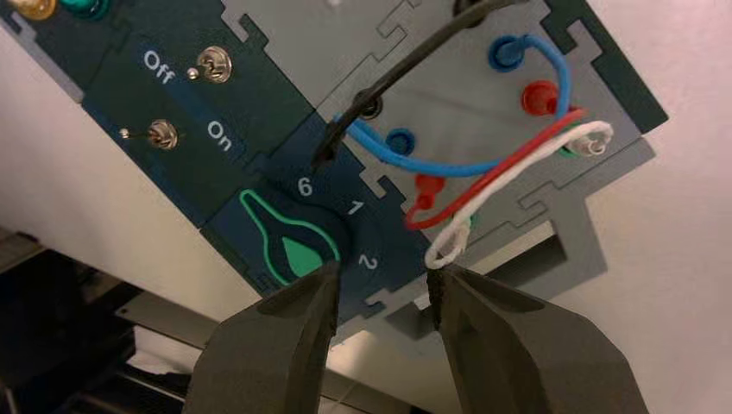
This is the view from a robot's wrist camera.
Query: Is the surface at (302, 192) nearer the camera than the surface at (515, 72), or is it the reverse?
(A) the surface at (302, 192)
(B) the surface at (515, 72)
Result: B
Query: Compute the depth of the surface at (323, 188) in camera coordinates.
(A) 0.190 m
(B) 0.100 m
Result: A
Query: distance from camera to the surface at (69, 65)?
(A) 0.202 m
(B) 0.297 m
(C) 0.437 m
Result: A
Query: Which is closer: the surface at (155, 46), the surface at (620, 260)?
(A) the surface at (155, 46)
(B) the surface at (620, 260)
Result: A
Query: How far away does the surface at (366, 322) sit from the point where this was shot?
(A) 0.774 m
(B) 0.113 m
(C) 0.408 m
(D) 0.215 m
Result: D
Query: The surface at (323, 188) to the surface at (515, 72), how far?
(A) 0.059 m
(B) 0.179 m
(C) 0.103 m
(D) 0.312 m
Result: C
